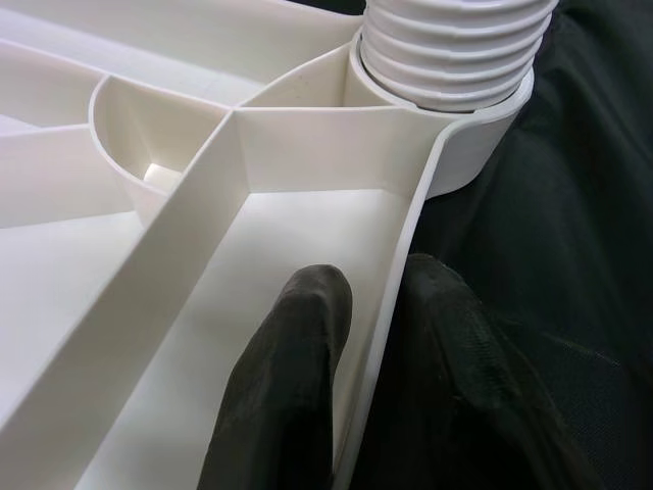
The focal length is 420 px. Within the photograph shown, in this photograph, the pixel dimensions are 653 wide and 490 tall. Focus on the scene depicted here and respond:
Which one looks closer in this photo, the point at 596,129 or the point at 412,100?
the point at 412,100

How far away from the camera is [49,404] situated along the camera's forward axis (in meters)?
0.085

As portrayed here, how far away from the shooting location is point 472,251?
14.4 cm

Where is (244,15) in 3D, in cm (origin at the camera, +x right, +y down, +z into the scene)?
(-3.6, -9.7, 17.6)

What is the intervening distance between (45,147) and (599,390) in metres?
0.173

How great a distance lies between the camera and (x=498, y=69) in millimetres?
112

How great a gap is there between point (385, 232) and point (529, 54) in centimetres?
6.6

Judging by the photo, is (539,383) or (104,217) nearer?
(539,383)

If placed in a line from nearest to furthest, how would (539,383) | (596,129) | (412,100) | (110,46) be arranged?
(539,383)
(412,100)
(596,129)
(110,46)

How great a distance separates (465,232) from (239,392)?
4.25 inches

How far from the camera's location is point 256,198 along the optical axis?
0.508ft

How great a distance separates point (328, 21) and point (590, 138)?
11.3 centimetres

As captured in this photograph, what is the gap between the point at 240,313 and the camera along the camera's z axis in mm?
129

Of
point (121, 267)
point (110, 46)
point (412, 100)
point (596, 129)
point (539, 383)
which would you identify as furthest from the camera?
point (110, 46)

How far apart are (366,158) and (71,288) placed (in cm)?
10.6

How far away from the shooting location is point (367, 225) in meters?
0.145

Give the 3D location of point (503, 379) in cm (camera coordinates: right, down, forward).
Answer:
(2.4, 1.9, 5.9)

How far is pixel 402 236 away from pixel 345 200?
0.214ft

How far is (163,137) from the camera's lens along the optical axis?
14.5 centimetres

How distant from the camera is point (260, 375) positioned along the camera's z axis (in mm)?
62

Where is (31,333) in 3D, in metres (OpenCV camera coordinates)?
(-0.089, 0.026, 0.124)

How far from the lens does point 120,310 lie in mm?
99

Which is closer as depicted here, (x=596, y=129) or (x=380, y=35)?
(x=380, y=35)
